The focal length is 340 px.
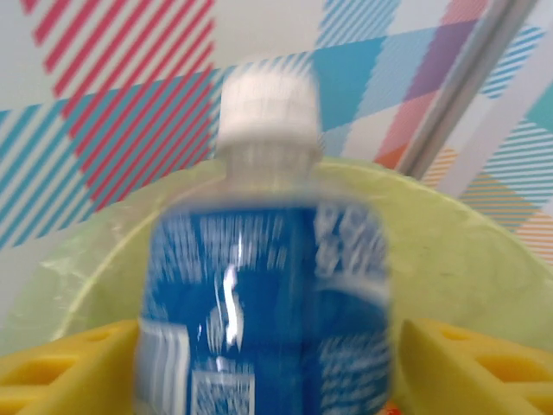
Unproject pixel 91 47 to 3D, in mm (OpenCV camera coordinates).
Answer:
(-83, -75, 155)

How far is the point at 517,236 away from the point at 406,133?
216 mm

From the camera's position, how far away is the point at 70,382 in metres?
0.060

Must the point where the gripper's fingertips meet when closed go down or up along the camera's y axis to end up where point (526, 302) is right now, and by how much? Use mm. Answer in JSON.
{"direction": "down", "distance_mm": 20}

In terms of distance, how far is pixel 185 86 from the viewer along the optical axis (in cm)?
20.0

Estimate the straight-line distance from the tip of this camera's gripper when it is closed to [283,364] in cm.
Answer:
2.8

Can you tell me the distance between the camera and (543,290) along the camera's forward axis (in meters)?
0.190

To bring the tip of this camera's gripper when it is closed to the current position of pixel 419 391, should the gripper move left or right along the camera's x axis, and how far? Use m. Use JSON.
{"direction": "right", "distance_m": 0.035}

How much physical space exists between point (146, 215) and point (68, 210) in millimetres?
76

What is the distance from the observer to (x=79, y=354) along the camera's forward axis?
0.230ft

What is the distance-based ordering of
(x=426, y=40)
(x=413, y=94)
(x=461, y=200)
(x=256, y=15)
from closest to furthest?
(x=256, y=15), (x=426, y=40), (x=413, y=94), (x=461, y=200)

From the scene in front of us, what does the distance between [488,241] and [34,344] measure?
24.1cm

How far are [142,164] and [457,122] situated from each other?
1.463ft

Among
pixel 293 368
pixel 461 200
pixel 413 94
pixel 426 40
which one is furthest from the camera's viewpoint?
pixel 461 200

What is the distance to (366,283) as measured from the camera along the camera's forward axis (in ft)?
0.256

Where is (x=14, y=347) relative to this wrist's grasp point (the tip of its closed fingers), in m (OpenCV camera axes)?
(-0.093, 0.014, 0.027)

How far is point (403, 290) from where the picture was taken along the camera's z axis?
0.273m

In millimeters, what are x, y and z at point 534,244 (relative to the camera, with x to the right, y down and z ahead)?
(363, 49, 464)

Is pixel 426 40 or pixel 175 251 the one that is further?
pixel 426 40

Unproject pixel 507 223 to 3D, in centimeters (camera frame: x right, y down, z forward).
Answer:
(33.9, 2.1, 48.2)

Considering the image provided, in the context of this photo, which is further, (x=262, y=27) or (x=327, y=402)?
(x=262, y=27)

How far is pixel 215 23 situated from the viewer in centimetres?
18.6

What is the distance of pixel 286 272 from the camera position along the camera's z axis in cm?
7.0

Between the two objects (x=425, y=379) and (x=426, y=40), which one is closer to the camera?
(x=425, y=379)

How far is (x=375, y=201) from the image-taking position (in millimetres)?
237

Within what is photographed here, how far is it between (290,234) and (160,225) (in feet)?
0.107

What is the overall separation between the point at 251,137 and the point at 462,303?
0.714 feet
